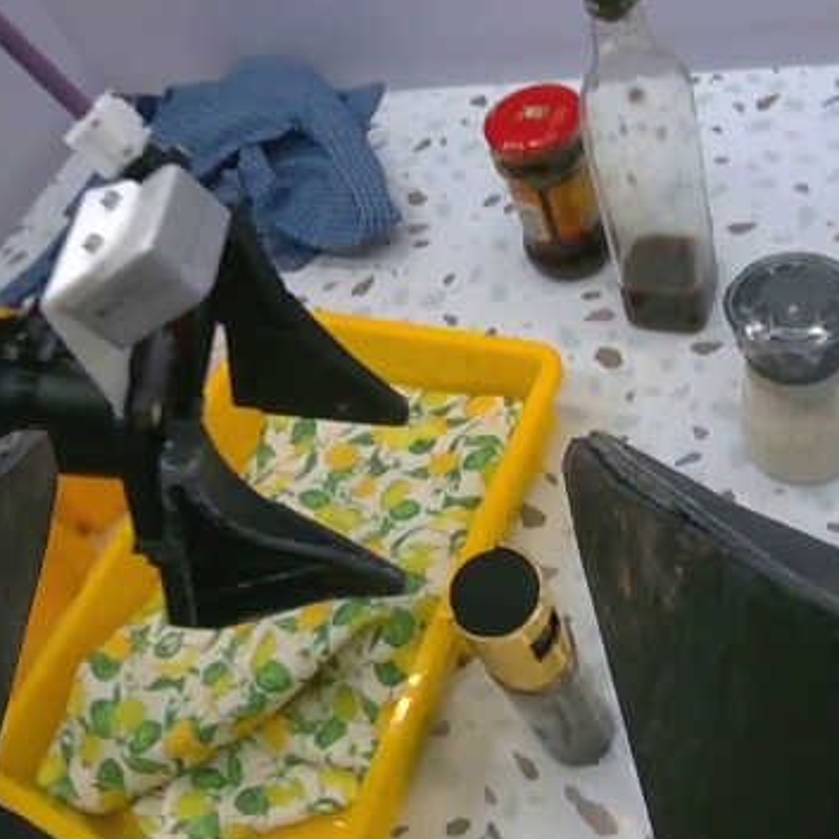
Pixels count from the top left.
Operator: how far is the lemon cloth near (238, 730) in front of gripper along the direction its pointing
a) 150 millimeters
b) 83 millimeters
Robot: b)
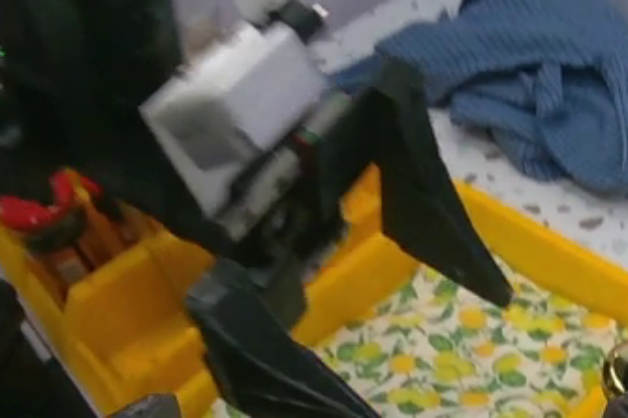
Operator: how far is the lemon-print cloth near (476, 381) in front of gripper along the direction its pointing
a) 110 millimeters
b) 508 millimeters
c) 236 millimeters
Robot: c)
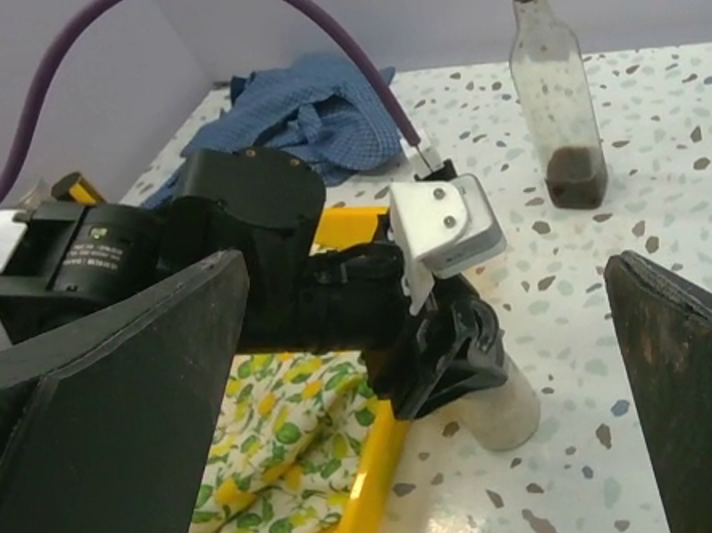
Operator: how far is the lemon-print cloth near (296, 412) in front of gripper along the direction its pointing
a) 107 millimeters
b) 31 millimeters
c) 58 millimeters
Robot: a)
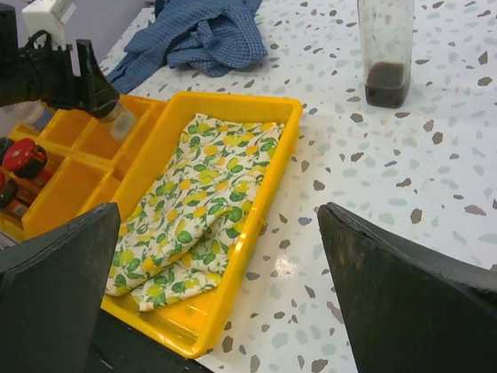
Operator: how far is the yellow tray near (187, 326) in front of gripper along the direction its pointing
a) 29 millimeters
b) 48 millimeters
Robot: b)
